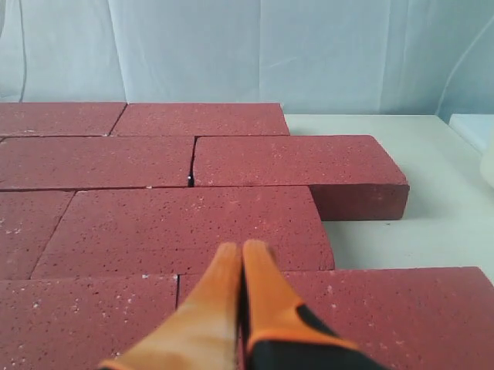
Q: Estimate the distance from the camera to the paved bricks @ [186, 220]. I need it in centimetres. A rough figure will do. Don't use digits.
A: thirty-five centimetres
Q: Say whether the arm needs to shift left or right to align with the paved bricks @ [186, 220].
A: left
